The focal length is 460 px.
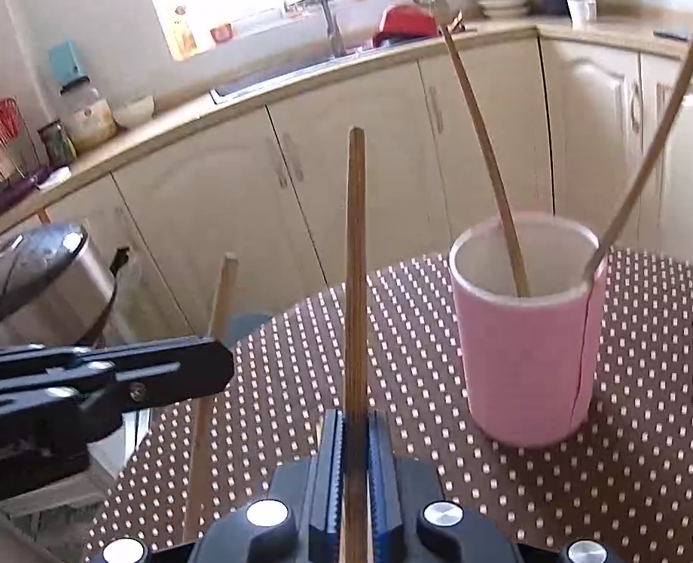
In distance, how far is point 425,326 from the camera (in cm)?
36.8

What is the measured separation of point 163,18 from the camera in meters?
1.42

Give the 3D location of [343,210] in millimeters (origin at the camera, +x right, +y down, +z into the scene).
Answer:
(-10, -202, 1317)

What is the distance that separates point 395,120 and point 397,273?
915 mm

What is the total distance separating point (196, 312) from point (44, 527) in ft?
2.50

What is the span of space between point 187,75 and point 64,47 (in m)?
0.48

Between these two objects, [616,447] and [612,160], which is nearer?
[616,447]

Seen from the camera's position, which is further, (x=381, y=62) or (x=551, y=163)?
(x=551, y=163)

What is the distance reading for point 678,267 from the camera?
32.9 cm

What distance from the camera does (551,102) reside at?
1336 mm

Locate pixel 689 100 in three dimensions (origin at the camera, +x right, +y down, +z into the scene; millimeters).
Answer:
(802, -442, 815)

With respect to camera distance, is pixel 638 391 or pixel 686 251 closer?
pixel 638 391

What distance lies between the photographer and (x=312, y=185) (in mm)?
1253

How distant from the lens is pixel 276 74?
4.384 ft

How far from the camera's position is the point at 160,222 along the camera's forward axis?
115.0cm

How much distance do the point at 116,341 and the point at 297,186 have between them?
618 mm

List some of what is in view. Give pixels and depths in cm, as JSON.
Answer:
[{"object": "rice cooker", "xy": [11, 289], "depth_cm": 55.6}, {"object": "cup", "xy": [526, 356], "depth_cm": 21.4}]

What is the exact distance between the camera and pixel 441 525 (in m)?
0.07
